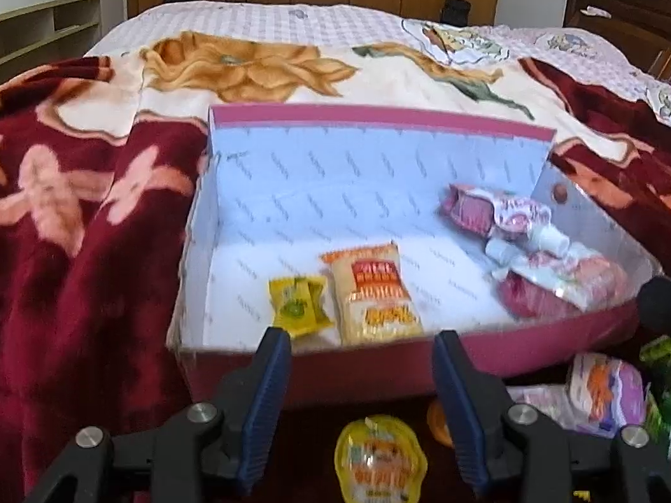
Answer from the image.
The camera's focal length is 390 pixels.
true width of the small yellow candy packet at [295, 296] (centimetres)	2.5
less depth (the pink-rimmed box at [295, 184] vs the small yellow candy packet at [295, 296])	small yellow candy packet
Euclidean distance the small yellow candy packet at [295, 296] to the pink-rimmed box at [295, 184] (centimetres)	10.6
